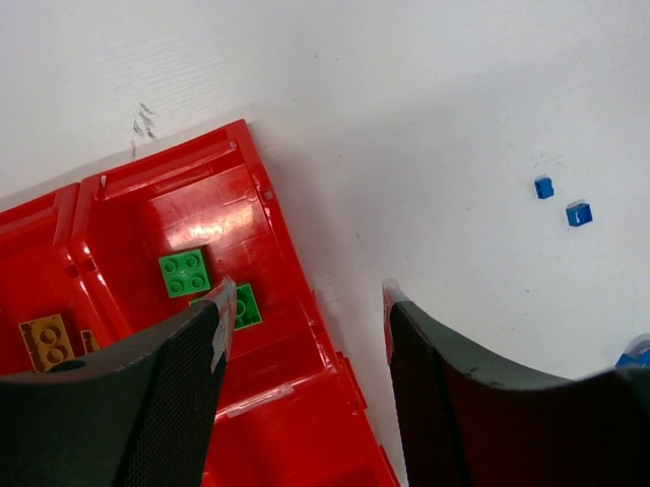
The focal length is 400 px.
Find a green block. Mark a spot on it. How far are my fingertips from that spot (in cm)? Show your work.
Where the fingertips would meet: at (307, 293), depth ≈ 14.9 cm
Green block: at (184, 269), depth ≈ 29.4 cm
Forward = object depth - fingertip depth = 29.4 - 14.9 = 14.5 cm
Right of the fingertips ≈ -9.7 cm
Down from the fingertips ≈ 0.0 cm
Total distance = sqrt(forward^2 + right^2 + down^2) = sqrt(14.5^2 + (-9.7)^2 + 0.0^2) = 17.4 cm
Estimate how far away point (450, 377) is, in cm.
7.5
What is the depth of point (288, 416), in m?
0.347
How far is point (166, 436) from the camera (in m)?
0.089
